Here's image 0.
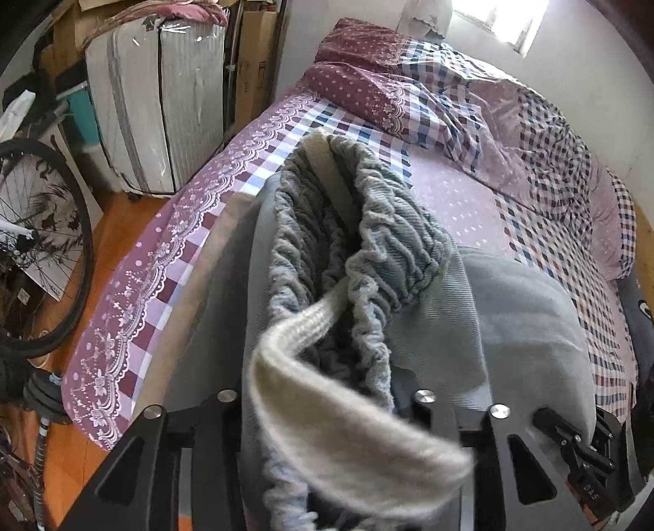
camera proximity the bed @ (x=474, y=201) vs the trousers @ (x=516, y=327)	The trousers
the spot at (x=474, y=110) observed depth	57.7 centimetres
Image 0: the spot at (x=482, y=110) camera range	58.5 centimetres
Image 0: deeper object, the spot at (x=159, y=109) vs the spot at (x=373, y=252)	The spot at (x=159, y=109)
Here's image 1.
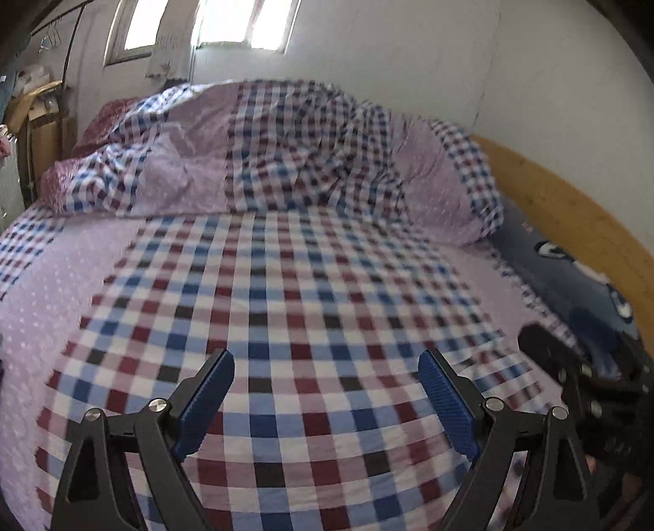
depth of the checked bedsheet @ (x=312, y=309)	35.0 centimetres
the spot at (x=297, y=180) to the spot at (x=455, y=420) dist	62.9 centimetres
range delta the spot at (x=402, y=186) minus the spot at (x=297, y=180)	15.4 centimetres
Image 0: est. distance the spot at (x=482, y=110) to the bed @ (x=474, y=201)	39.8 centimetres
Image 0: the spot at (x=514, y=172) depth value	56.3 centimetres
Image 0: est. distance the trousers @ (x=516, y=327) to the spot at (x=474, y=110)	73.0 centimetres
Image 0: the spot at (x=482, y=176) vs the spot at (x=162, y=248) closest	The spot at (x=162, y=248)
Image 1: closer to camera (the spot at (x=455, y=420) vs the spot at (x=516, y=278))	The spot at (x=455, y=420)
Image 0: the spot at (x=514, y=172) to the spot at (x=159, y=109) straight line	102.2 centimetres
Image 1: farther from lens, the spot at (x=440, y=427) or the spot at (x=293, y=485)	The spot at (x=440, y=427)
